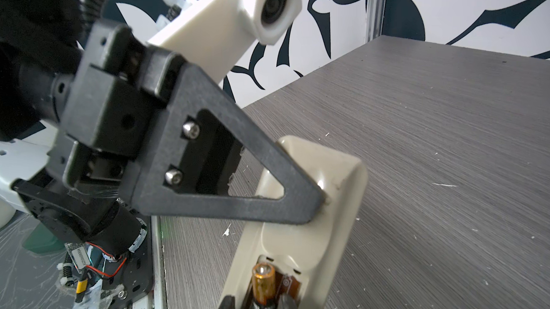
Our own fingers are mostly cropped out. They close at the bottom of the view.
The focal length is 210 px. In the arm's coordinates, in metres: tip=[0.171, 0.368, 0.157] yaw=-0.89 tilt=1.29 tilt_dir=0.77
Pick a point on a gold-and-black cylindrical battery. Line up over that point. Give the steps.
Gold-and-black cylindrical battery: pixel (263, 287)
Going straight down, the gripper lands at: (256, 304)
Gap right in the image ~ 0.007 m
Gap up in the image ~ 0.001 m
Image right, in the arm's axes = (cos(yaw), sin(yaw)) = (cos(-0.89), sin(-0.89)) = (0.629, -0.777)
Image up, in the arm's axes = (-sin(yaw), cos(yaw)) = (0.777, 0.629)
Move = gap right * image right + gap up * image up = 0.007 * (0.629, -0.777) + 0.001 * (0.777, 0.629) = (0.005, -0.005) m
New position = tip + move = (0.171, 0.368) + (0.005, -0.005) = (0.176, 0.363) m
Distance to move = sqrt(0.005**2 + (-0.005)**2) = 0.007 m
Lined up to begin with (within 0.02 m)? 0.007 < 0.02, so yes
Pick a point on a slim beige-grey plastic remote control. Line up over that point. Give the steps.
Slim beige-grey plastic remote control: pixel (313, 235)
Going straight down, the gripper lands at: (256, 304)
Gap right in the image ~ 0.031 m
Gap up in the image ~ 0.020 m
Image right, in the arm's axes = (cos(yaw), sin(yaw)) = (cos(-0.89), sin(-0.89)) = (0.629, -0.777)
Image up, in the arm's axes = (-sin(yaw), cos(yaw)) = (0.777, 0.629)
Move = gap right * image right + gap up * image up = 0.031 * (0.629, -0.777) + 0.020 * (0.777, 0.629) = (0.035, -0.012) m
New position = tip + move = (0.171, 0.368) + (0.035, -0.012) = (0.206, 0.356) m
Distance to move = sqrt(0.035**2 + (-0.012)**2) = 0.037 m
Lined up to begin with (within 0.02 m)? 0.037 >= 0.02, so no
